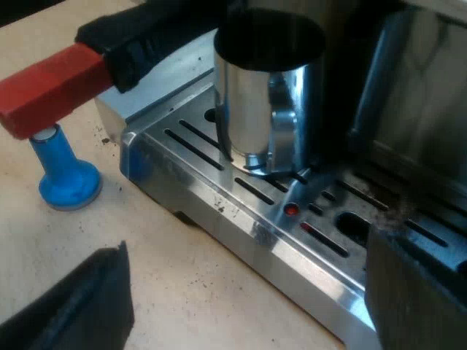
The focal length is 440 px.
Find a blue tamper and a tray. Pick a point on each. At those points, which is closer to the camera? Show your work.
Blue tamper: at (66, 171), depth ≈ 37.3 cm
Tray: at (241, 211), depth ≈ 30.9 cm
Comparison: 30.9 < 37.3
Closer to the camera: tray
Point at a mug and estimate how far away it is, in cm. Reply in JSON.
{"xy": [266, 95], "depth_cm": 28.4}
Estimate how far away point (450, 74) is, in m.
0.280
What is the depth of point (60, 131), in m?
0.357
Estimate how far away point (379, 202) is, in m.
0.310
